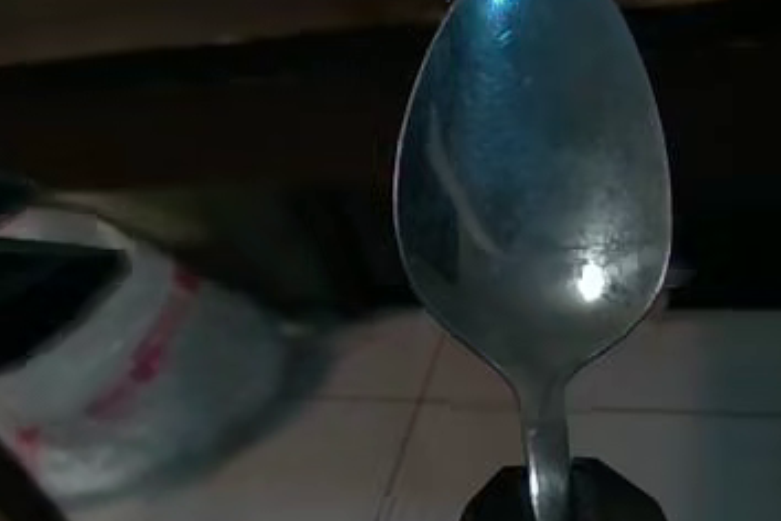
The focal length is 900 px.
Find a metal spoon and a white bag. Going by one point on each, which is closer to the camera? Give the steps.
Metal spoon: at (532, 217), depth ≈ 12.3 cm
White bag: at (142, 371), depth ≈ 108.6 cm
Compare the depths: 12.3 < 108.6
Answer: metal spoon
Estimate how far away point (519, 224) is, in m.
0.123
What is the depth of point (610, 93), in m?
0.124
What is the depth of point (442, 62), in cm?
12.9
